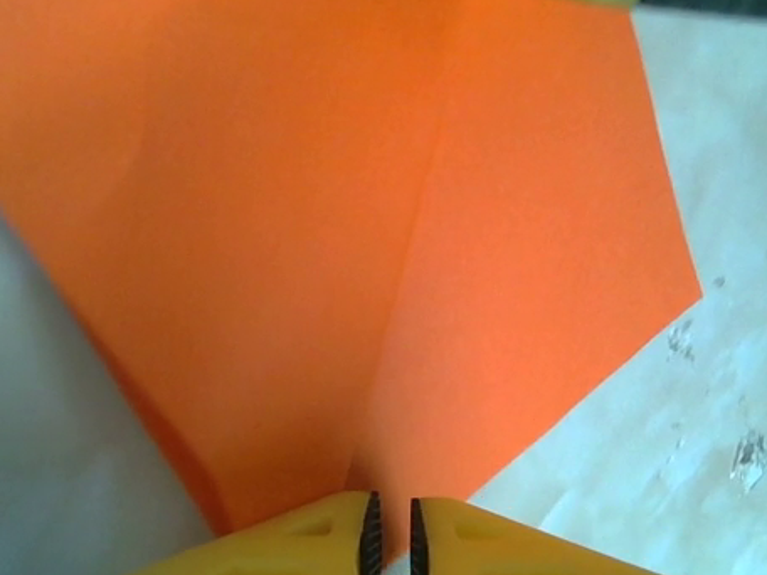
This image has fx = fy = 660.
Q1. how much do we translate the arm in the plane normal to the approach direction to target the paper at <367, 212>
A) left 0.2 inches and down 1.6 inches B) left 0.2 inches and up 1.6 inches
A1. B) left 0.2 inches and up 1.6 inches

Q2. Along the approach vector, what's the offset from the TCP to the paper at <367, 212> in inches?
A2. 0.6 inches

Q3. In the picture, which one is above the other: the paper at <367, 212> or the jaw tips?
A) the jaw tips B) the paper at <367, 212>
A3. B) the paper at <367, 212>

